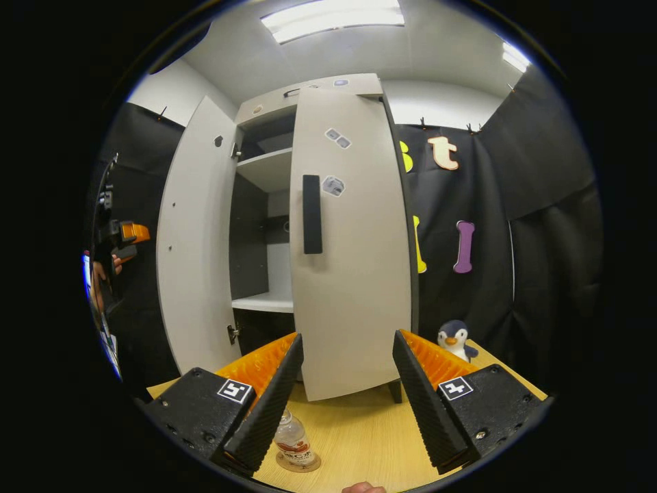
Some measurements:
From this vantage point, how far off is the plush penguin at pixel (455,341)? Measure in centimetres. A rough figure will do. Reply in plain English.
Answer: 41 centimetres, roughly.
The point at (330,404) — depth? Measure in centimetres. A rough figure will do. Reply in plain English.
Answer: Roughly 38 centimetres.
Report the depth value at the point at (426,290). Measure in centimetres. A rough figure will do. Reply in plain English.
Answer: Its depth is about 86 centimetres.
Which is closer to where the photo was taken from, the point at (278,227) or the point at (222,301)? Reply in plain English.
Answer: The closer one is the point at (222,301).
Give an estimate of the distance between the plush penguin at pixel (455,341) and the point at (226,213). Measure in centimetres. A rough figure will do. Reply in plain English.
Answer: Around 77 centimetres.
